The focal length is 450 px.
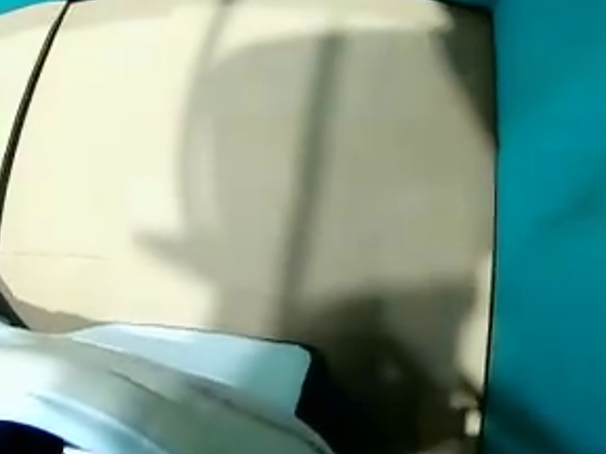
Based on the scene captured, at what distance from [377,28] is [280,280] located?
116 millimetres

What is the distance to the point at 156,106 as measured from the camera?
0.579 feet

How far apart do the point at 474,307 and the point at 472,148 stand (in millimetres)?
63

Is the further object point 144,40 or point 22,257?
point 144,40

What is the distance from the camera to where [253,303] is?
0.153 metres

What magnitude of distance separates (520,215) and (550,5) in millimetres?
76

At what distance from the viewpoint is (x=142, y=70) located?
18.2 centimetres

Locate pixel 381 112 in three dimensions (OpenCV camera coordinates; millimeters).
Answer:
(29, -46, 170)

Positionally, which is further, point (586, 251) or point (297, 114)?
point (297, 114)

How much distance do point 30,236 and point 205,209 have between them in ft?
0.264

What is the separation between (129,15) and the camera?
192mm

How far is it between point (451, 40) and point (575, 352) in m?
0.144

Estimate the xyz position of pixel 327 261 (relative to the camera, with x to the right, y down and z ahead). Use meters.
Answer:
(0.008, 0.012, 0.156)

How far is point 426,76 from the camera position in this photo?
0.174 meters

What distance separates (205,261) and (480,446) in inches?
4.75

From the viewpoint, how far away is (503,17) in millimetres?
167

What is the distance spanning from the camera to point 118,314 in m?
0.154

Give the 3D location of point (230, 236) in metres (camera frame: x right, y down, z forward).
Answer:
(-0.026, 0.003, 0.159)

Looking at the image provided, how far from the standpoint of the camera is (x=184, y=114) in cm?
17.4

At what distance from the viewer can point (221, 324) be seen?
151mm

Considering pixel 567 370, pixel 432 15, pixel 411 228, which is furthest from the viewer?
pixel 432 15

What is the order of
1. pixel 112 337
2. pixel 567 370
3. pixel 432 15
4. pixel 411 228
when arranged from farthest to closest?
pixel 432 15 > pixel 411 228 > pixel 112 337 > pixel 567 370

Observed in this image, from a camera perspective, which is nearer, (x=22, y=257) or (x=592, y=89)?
(x=592, y=89)
